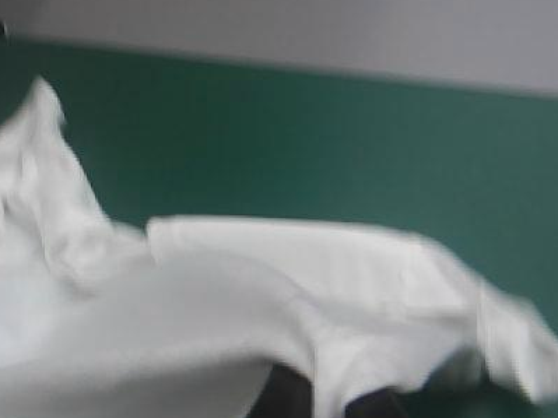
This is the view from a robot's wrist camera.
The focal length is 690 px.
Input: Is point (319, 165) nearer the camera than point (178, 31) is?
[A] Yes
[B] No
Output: [A]
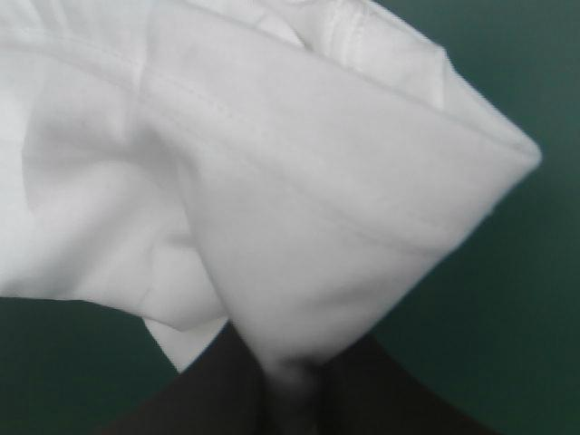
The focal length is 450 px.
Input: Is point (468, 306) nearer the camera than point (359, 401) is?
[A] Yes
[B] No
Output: [B]
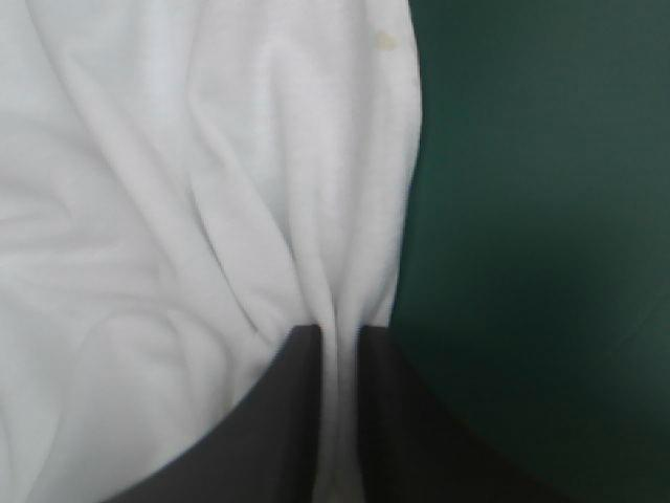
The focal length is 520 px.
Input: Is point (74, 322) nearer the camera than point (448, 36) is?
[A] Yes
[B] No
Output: [B]
